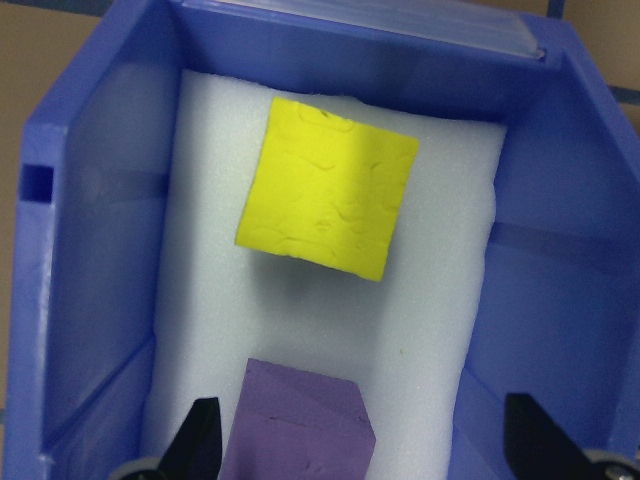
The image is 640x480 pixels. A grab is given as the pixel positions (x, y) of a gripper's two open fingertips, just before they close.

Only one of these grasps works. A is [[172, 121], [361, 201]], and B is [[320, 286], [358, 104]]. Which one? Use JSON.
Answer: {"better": "B", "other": "finger_hits_object"}

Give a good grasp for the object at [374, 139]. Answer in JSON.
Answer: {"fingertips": [[231, 166], [405, 213]]}

